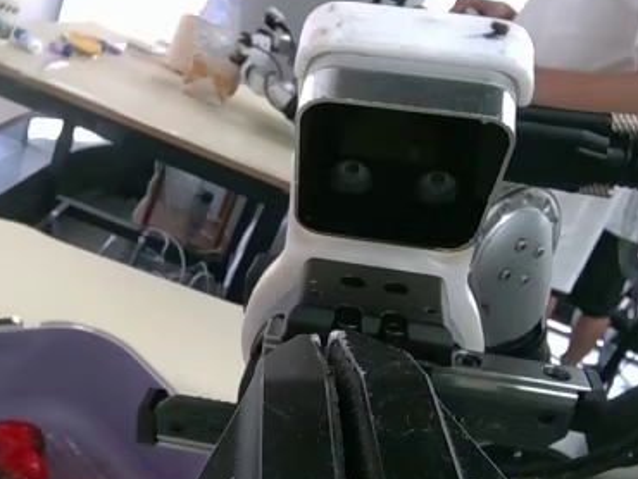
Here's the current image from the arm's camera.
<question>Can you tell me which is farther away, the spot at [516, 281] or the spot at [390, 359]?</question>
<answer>spot at [516, 281]</answer>
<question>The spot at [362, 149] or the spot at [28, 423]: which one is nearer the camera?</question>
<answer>spot at [362, 149]</answer>
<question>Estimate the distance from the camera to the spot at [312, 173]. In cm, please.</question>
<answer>15.0</answer>
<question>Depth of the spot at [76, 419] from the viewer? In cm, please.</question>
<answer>39.9</answer>
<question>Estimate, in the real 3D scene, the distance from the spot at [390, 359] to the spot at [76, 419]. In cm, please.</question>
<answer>36.9</answer>
